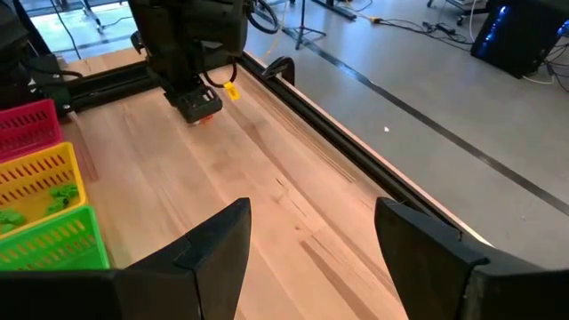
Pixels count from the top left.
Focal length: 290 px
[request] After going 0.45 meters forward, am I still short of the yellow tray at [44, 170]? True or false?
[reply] false
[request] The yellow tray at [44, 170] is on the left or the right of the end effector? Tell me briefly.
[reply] That's left.
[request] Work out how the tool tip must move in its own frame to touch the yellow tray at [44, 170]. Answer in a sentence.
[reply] Move 0.314 meters to the left, 0.080 meters down and 0.228 meters forward.
